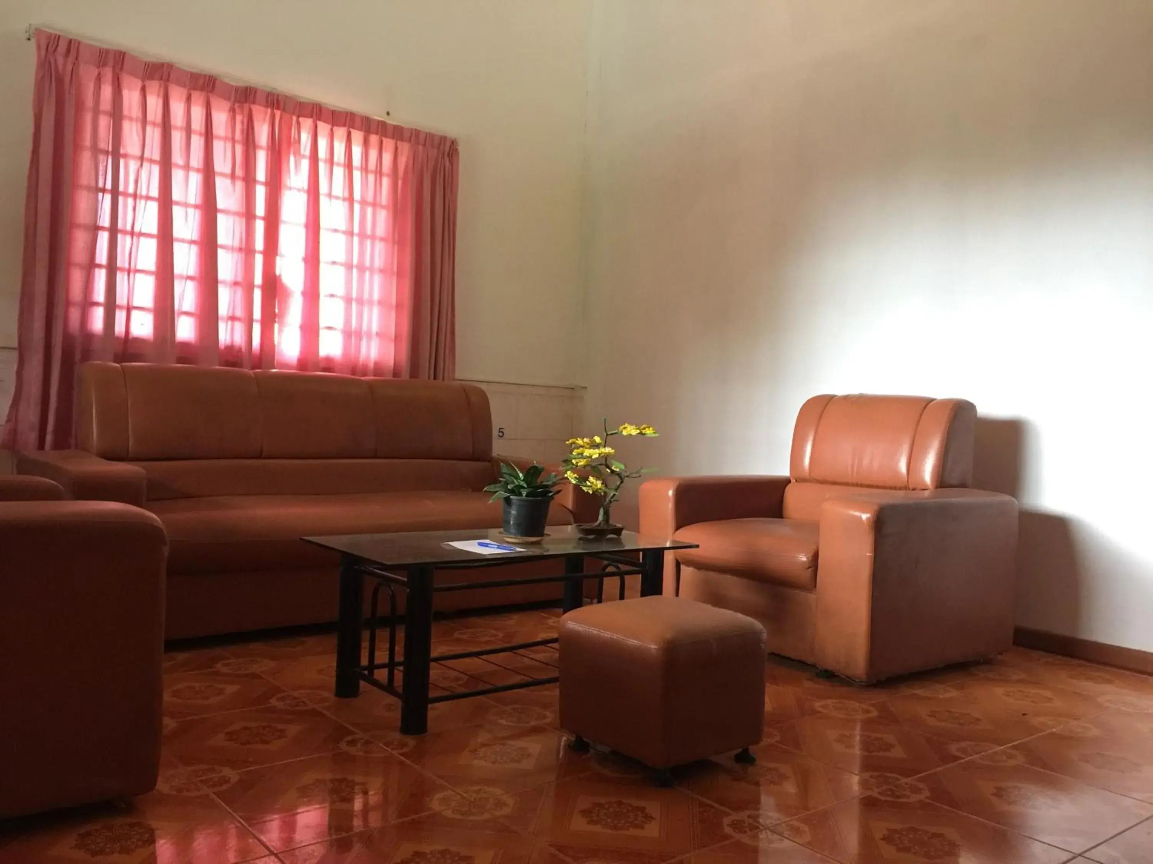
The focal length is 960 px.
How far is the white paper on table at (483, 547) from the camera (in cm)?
272.1
